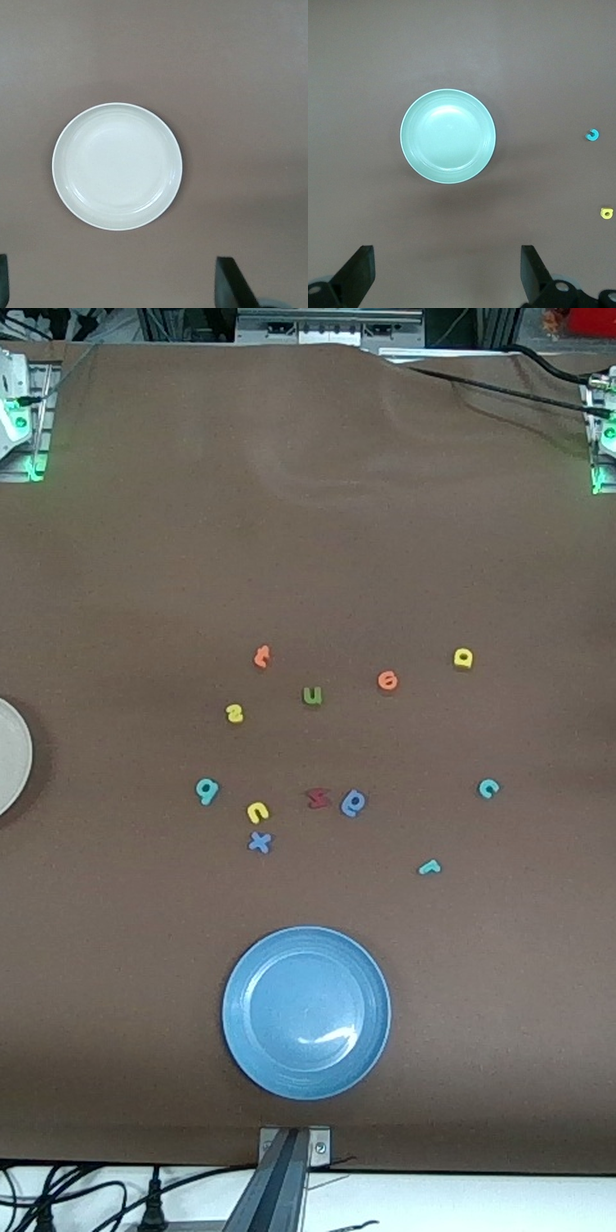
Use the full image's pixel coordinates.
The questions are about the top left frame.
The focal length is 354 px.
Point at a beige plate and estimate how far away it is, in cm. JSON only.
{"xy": [116, 167], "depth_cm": 55.6}
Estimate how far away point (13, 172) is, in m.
0.569
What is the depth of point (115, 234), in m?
0.576
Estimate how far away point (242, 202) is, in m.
0.562
